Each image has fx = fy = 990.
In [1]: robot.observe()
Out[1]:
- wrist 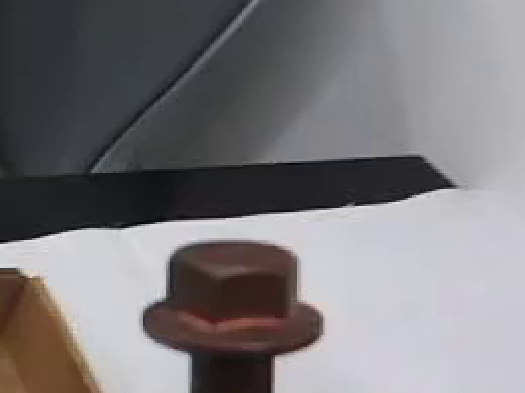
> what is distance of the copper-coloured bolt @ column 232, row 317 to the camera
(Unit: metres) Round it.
0.10
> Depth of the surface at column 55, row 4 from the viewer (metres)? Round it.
0.97
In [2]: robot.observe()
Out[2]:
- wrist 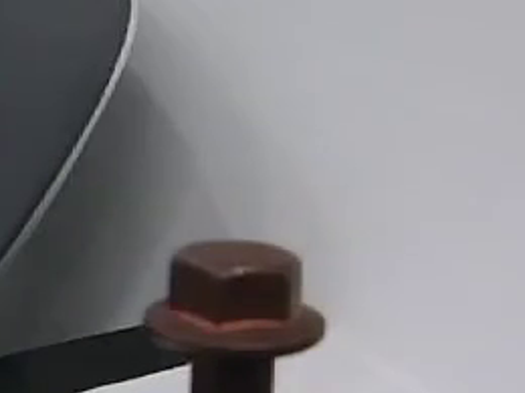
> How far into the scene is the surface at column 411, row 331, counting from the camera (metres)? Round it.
0.81
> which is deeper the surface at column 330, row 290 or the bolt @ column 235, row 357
surface at column 330, row 290
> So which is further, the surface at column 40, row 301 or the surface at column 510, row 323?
surface at column 40, row 301
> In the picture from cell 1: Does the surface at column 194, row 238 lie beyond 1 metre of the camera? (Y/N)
N
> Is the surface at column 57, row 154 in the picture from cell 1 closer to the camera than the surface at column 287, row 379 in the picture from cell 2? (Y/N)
N
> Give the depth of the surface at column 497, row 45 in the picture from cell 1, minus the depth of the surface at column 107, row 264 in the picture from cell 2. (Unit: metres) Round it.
-0.17
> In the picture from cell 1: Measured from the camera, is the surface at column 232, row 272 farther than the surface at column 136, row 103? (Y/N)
N
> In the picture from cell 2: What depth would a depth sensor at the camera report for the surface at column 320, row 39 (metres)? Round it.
0.82
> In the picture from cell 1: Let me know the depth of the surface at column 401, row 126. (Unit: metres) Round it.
0.94
